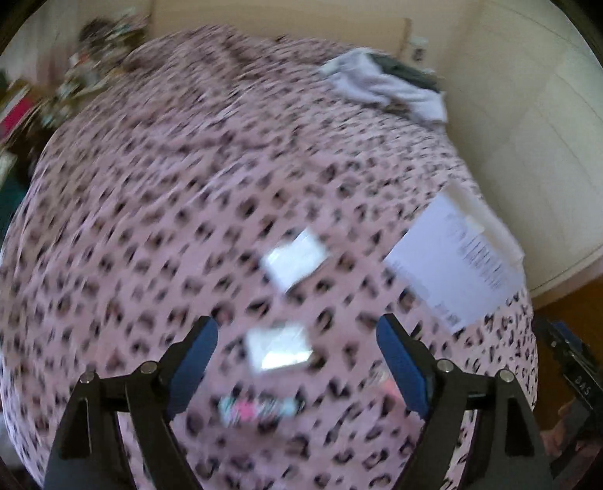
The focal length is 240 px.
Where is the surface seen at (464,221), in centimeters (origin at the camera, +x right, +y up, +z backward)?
(21.8, 3.3, -26.7)

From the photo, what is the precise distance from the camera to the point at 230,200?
15.66 inches

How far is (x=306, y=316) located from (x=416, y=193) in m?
0.420

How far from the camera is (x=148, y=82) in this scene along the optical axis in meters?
0.580

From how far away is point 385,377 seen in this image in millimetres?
314

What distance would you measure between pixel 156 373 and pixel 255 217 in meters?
0.346

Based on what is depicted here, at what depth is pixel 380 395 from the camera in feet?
0.986

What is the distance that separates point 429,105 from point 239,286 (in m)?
0.946

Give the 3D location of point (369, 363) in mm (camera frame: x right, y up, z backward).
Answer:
(105, -178, -321)

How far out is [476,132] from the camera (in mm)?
1109

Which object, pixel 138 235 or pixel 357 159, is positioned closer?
pixel 138 235

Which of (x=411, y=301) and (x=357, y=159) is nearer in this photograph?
(x=411, y=301)

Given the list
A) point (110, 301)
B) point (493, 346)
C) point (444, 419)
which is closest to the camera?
point (444, 419)

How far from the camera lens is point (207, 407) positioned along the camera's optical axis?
0.252m

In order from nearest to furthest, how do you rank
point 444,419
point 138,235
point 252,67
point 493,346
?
point 444,419 < point 138,235 < point 493,346 < point 252,67

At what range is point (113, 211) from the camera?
1.136 ft

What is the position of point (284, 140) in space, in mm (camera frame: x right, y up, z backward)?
(-38, 233, -499)

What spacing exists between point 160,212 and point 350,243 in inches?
13.50

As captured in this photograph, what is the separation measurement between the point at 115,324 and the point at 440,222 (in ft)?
1.655

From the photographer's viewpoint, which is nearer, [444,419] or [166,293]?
[444,419]

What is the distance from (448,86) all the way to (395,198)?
160.3cm

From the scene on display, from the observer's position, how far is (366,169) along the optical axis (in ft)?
1.754

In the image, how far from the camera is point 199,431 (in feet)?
0.763
